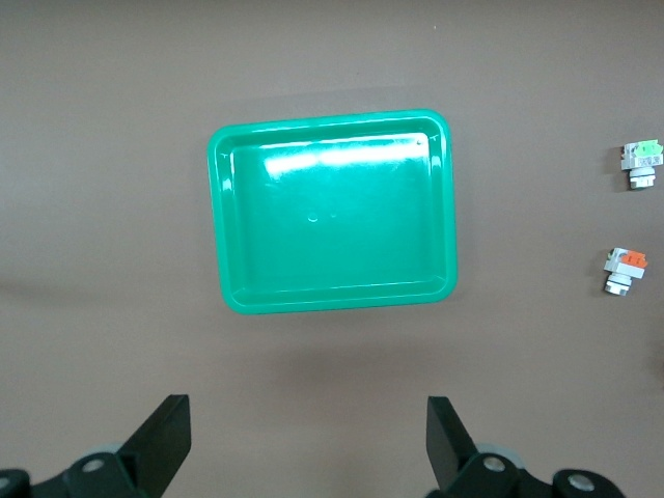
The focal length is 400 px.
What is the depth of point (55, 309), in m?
0.611
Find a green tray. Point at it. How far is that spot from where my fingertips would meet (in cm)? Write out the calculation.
Where the fingertips would meet: pixel (310, 405), depth ~ 16.4 cm
Green tray: pixel (333, 208), depth ~ 58.0 cm
Ahead = object depth - fingertip depth = 58.0 - 16.4 = 41.6 cm
Right of the fingertips ~ 0.8 cm
Down from the fingertips ~ -12.8 cm
Distance = sqrt(ahead**2 + right**2 + down**2) = sqrt(41.6**2 + 0.8**2 + (-12.8)**2) = 43.5 cm
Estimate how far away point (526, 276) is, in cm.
58.0
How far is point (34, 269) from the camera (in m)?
0.606
